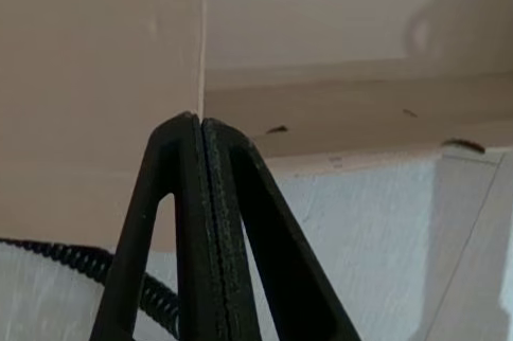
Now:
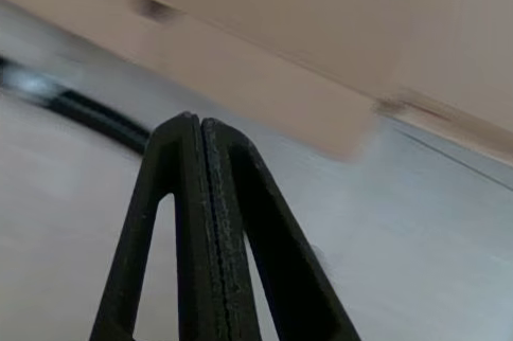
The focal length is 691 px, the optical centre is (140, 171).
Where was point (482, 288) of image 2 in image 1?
[402, 252]
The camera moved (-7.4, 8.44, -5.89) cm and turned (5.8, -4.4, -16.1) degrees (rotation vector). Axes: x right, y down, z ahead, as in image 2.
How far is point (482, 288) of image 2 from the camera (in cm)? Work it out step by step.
Same point in image 1: (402, 252)
Lens distortion: small
With the camera's turn undone = (402, 252) rotated by (-5.8, 4.4, 16.1) degrees = (426, 409)
Disparity in y = 409 - 288 = 121 px
Pixels from centre = 409 - 171 = 238 px
Depth = (focal length * move down - pixels from centre * move ahead) / disparity = (691 * 8.44 - 238 * (-5.89)) / 121 = (5832.04 - (-1401.82)) / 121 = 7233.86 / 121 = 59.8 cm
